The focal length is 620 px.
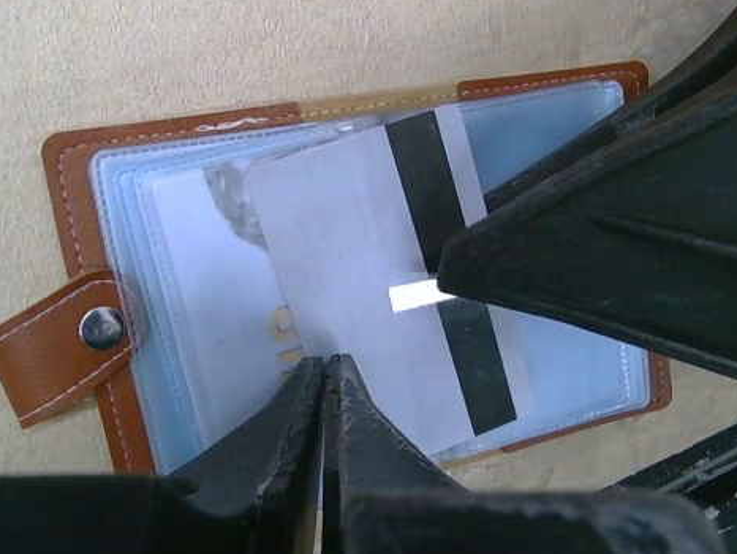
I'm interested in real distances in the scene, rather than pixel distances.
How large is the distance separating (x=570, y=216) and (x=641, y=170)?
0.052ft

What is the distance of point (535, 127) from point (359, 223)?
0.060 metres

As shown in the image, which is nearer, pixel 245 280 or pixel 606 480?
pixel 245 280

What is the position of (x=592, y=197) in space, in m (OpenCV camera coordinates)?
(0.045, -0.016, 0.124)

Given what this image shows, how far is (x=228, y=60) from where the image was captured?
0.141 m

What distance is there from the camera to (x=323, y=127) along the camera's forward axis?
0.147 meters

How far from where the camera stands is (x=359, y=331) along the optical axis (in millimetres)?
151

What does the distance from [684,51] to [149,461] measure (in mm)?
188

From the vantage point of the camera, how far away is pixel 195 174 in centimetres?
13.8

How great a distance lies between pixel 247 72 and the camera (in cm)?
14.3

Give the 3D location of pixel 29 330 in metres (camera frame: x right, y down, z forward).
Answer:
(-0.073, 0.011, 0.130)

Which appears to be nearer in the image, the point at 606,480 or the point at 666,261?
the point at 666,261

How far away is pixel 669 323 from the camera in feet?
0.415

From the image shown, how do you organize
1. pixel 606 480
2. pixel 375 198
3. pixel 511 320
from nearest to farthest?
pixel 375 198, pixel 511 320, pixel 606 480

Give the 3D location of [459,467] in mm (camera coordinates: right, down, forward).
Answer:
(26, 54, 176)

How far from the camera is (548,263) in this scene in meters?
0.130

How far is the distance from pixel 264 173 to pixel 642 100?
0.090m

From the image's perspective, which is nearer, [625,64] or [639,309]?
[639,309]

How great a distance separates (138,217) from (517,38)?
109 mm

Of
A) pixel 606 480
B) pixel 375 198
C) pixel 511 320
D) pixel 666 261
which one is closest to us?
pixel 666 261

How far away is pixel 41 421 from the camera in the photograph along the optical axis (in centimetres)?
13.9

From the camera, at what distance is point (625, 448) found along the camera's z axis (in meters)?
0.199

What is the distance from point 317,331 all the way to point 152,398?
0.133ft
